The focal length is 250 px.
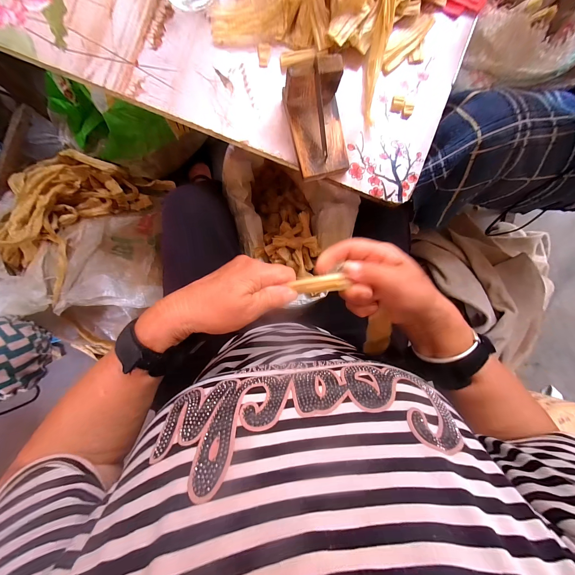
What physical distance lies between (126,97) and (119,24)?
83mm

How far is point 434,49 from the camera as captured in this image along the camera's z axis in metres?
0.33

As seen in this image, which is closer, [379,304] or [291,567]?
[291,567]

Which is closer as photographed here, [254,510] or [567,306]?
[254,510]

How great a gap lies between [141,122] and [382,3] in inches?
20.82

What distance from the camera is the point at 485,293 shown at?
0.54m

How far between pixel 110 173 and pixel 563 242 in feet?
4.59

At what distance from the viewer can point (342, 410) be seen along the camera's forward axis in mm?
183

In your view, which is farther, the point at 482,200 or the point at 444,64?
the point at 482,200

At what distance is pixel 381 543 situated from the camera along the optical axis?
0.401 feet

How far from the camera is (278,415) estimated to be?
17.9cm

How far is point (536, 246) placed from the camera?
29.01 inches

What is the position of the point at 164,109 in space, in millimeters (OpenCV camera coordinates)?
(-151, -218, 305)

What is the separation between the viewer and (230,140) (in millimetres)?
318

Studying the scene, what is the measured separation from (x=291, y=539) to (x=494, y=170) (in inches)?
20.65

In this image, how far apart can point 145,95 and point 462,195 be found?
507 millimetres

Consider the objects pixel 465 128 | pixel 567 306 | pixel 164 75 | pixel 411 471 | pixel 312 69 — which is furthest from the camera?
pixel 567 306

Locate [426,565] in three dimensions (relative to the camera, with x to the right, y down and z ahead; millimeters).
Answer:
(64, 128, 115)

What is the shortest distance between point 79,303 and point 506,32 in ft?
2.77

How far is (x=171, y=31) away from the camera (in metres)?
0.30

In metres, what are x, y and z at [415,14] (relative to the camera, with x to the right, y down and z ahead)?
(0.163, -0.346, 0.316)

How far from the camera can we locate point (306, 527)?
0.410 feet

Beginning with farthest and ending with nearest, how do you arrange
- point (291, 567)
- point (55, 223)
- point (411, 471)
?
1. point (55, 223)
2. point (411, 471)
3. point (291, 567)
